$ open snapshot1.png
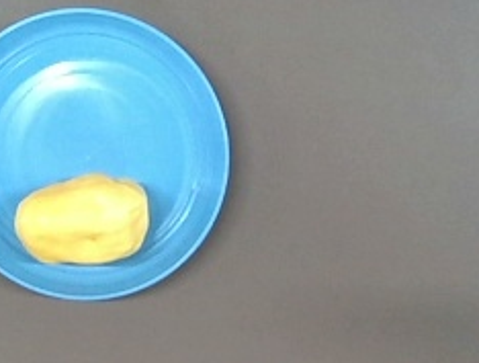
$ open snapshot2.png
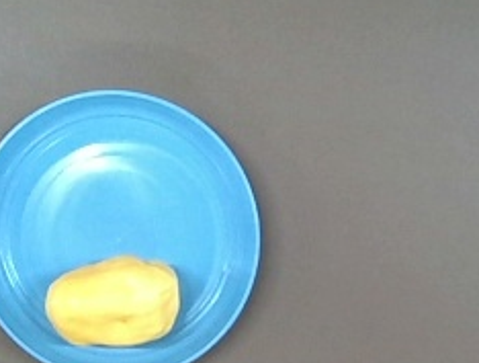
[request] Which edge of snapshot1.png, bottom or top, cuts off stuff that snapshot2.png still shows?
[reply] top
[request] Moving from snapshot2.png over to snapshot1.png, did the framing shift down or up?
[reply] down
